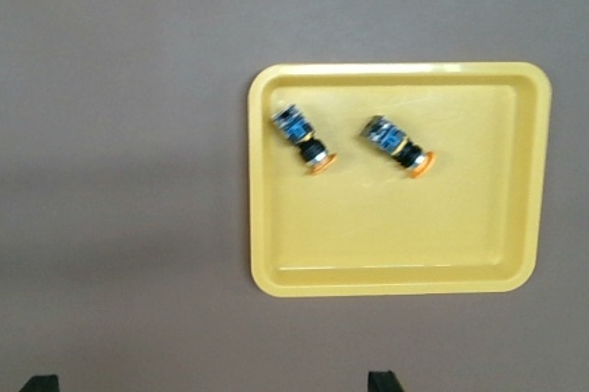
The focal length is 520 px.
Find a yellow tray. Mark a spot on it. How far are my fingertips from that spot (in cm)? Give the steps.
Where the fingertips would meet: pixel (214, 381), depth ≈ 16.4 cm
Yellow tray: pixel (358, 229), depth ≈ 62.4 cm
Forward = object depth - fingertip depth = 62.4 - 16.4 = 46.0 cm
Right of the fingertips ≈ 14.2 cm
Down from the fingertips ≈ -1.5 cm
Total distance = sqrt(forward^2 + right^2 + down^2) = sqrt(46.0^2 + 14.2^2 + (-1.5)^2) = 48.2 cm
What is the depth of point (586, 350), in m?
0.66
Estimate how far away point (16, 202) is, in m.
0.61
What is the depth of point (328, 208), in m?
0.62
